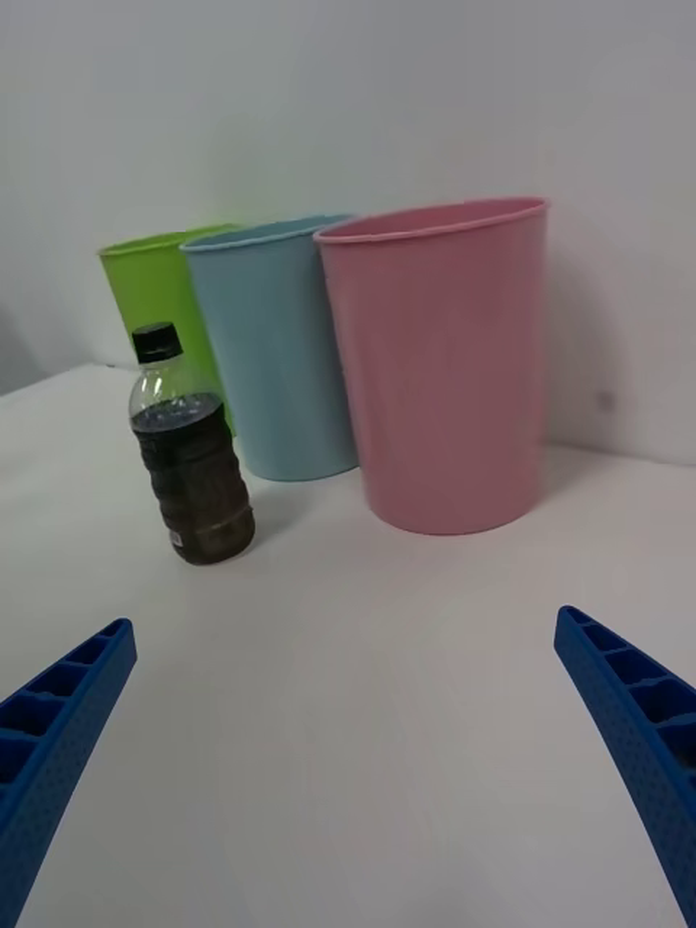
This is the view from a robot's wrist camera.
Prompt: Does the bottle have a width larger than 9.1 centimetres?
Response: no

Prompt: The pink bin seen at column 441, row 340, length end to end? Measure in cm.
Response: 26.5 centimetres end to end.

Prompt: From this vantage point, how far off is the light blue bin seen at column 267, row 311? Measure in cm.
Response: The camera is 47.1 centimetres from the light blue bin seen at column 267, row 311.

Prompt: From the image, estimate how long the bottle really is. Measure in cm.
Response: around 18.2 centimetres

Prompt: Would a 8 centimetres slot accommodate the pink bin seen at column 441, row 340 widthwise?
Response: no

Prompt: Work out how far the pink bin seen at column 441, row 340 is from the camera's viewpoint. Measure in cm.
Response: Close to 37.0 centimetres.

